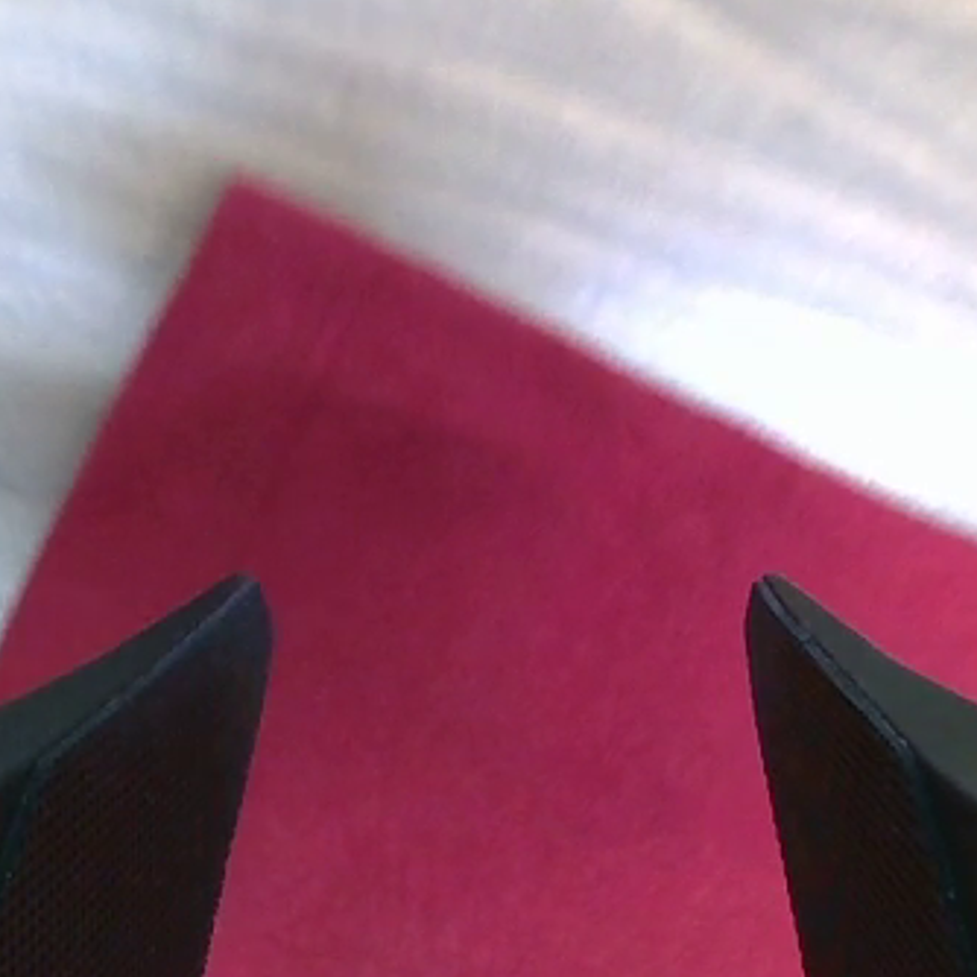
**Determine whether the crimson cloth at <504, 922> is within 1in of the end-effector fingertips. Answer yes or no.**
No.

